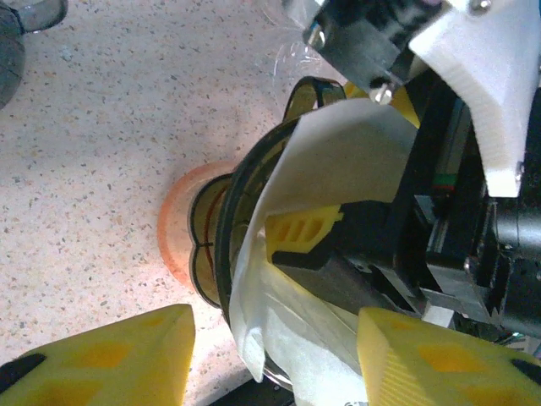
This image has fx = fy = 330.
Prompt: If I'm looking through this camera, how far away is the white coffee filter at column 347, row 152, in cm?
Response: About 11.7 centimeters.

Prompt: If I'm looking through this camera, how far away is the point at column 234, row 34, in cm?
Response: About 27.9 centimeters.

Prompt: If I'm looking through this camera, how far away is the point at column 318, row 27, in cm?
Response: About 7.2 centimeters.

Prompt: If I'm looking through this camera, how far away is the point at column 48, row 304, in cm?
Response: About 21.6 centimeters.

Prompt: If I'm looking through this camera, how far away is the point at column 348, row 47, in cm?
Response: About 7.3 centimeters.

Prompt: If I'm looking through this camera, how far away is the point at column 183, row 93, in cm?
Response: About 25.9 centimeters.

